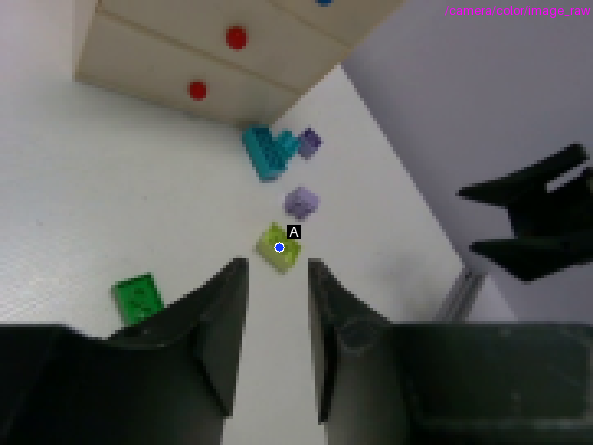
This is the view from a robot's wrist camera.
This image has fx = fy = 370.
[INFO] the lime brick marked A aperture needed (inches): 1.9
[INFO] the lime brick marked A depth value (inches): 16.1
